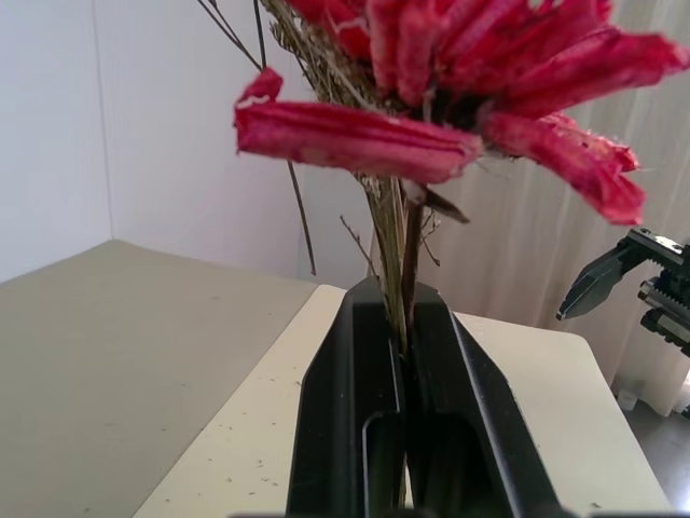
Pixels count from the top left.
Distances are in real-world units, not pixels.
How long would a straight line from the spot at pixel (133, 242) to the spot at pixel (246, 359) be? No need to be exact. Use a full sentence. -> A straight line from the spot at pixel (133, 242) to the spot at pixel (246, 359) would be 48 cm long.
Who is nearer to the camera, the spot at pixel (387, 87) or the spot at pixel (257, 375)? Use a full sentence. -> For the spot at pixel (387, 87) versus the spot at pixel (257, 375), closer to the camera is the spot at pixel (387, 87).
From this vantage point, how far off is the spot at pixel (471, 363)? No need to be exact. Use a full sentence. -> From the lens, the spot at pixel (471, 363) is about 7 cm away.
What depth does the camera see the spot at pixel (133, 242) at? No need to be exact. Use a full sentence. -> In camera coordinates, the spot at pixel (133, 242) has a depth of 82 cm.
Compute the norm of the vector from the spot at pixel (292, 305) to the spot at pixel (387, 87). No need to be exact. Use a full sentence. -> Measured point to point, the spot at pixel (292, 305) and the spot at pixel (387, 87) are 56 cm apart.
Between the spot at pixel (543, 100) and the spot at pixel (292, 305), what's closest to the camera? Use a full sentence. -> Between the spot at pixel (543, 100) and the spot at pixel (292, 305), the one closer to the camera is the spot at pixel (543, 100).
